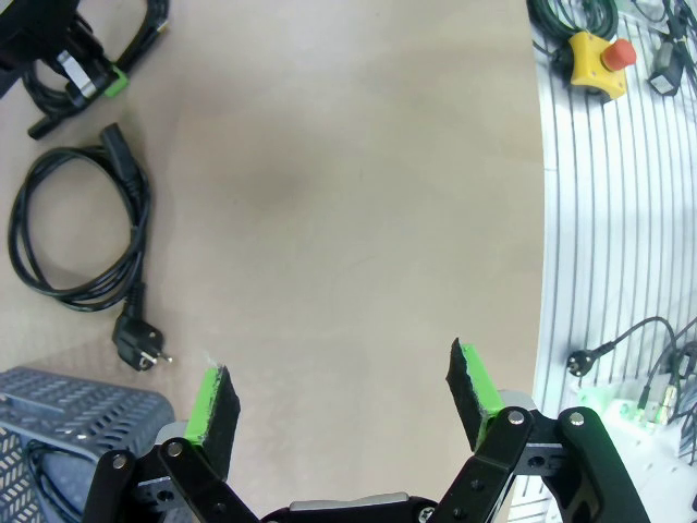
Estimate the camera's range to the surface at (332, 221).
Looks like 29.7 cm.

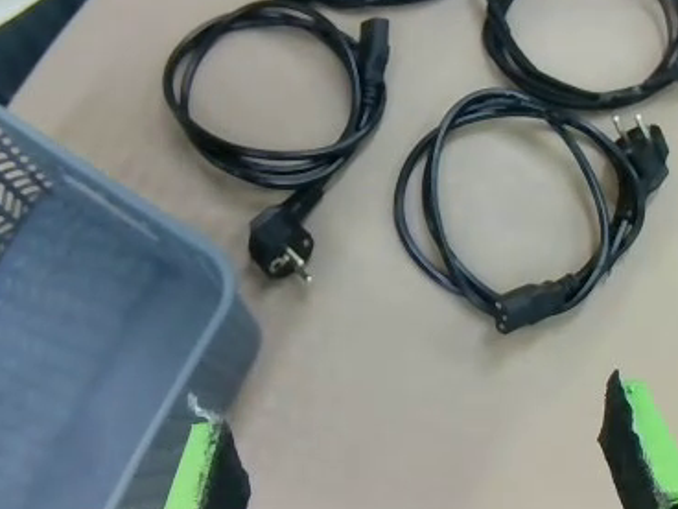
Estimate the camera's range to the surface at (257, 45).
Looks like 48.7 cm.

